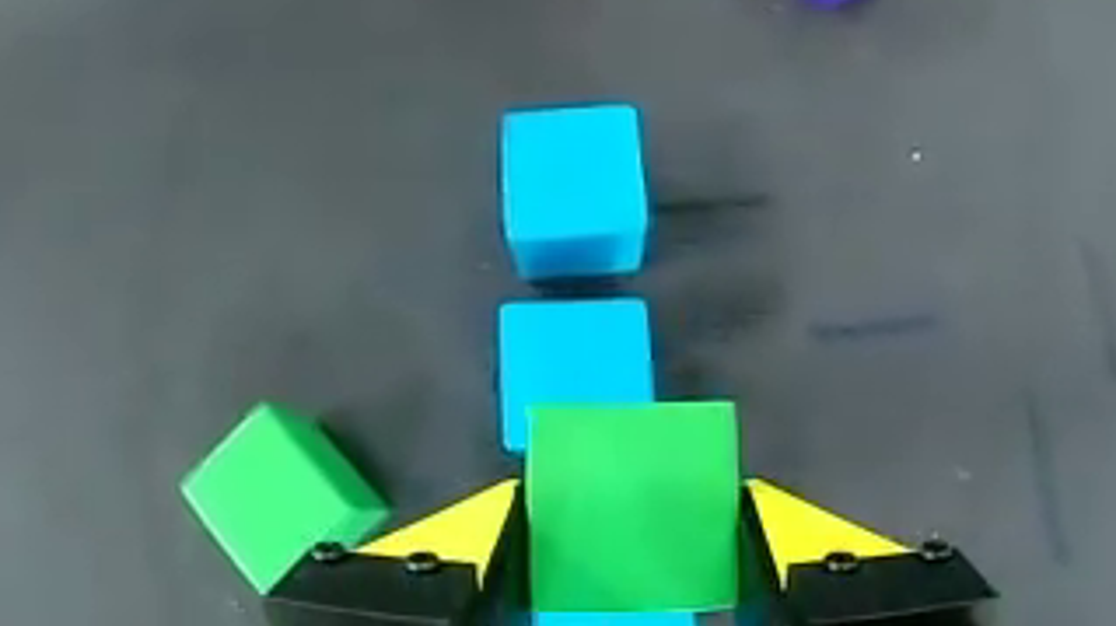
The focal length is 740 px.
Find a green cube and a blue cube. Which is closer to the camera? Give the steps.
Green cube: pixel (631, 484), depth: about 9.3 cm
Blue cube: pixel (571, 159), depth: about 15.9 cm
Comparison: 9.3 < 15.9
Closer to the camera: green cube
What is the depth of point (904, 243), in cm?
18.9
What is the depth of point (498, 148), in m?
0.19
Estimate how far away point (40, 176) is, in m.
0.18
